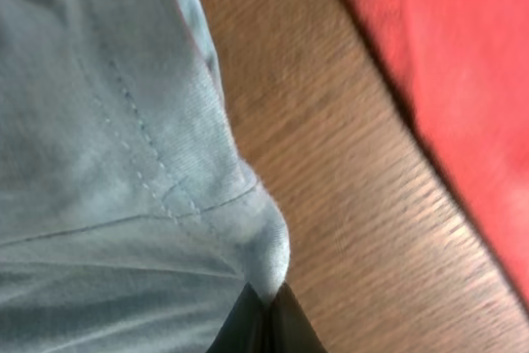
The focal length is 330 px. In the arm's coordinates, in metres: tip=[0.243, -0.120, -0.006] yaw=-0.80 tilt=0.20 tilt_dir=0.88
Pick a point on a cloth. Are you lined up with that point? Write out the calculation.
Cloth: pixel (115, 229)
Going straight down, the gripper lands at: (265, 291)
Gap right in the image ≈ -0.042 m
Gap up in the image ≈ 0.020 m
Image right, in the arm's axes = (cos(yaw), sin(yaw)) = (cos(-0.80), sin(-0.80)) = (0.697, -0.717)
Image up, in the arm's axes = (-sin(yaw), cos(yaw)) = (0.717, 0.697)
Move = gap right * image right + gap up * image up = -0.042 * (0.697, -0.717) + 0.020 * (0.717, 0.697) = (-0.015, 0.044) m
New position = tip + move = (0.243, -0.120) + (-0.015, 0.044) = (0.228, -0.076) m
Length of the move = sqrt((-0.015)^2 + 0.044^2) = 0.046 m
Lined up (within 0.02 m)? 0.046 >= 0.02, so no
